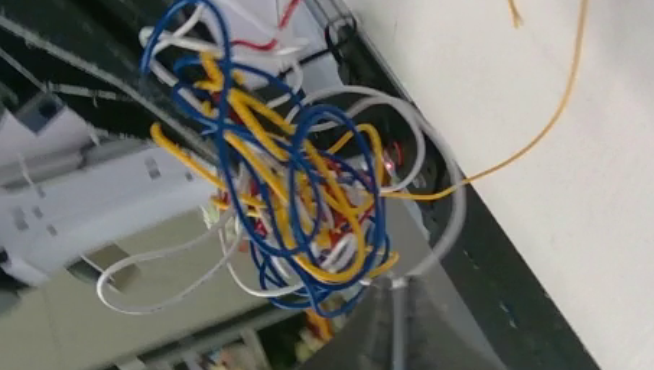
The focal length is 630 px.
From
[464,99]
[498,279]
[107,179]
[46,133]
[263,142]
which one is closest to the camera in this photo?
[263,142]

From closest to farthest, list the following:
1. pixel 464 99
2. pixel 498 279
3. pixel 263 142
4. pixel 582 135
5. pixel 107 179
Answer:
pixel 263 142 → pixel 582 135 → pixel 464 99 → pixel 498 279 → pixel 107 179

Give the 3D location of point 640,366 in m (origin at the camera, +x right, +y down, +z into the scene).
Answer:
(0.182, 0.105, 0.339)

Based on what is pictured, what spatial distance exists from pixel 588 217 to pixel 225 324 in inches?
108.50

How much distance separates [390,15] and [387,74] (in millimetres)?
60

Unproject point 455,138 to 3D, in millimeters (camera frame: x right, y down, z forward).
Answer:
(98, -37, 470)

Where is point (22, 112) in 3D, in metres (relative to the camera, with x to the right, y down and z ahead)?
(-0.108, -0.026, 0.235)

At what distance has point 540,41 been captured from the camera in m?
0.332

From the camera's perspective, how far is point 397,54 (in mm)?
520

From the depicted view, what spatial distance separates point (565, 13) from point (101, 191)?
1.252ft

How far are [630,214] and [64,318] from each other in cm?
294.6

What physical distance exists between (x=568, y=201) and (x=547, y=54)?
0.088 meters

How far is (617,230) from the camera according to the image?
32.1 centimetres

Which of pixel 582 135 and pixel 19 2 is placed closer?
pixel 19 2

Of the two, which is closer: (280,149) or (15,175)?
(280,149)

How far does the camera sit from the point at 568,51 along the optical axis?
31.2cm

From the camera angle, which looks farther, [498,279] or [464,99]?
[498,279]

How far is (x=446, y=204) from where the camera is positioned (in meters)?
0.524

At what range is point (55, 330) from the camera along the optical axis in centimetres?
285.7

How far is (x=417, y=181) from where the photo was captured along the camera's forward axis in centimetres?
55.4

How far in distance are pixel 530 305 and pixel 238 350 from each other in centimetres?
262.6

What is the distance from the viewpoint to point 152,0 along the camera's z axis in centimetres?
19.1

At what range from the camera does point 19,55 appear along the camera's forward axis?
0.701 ft
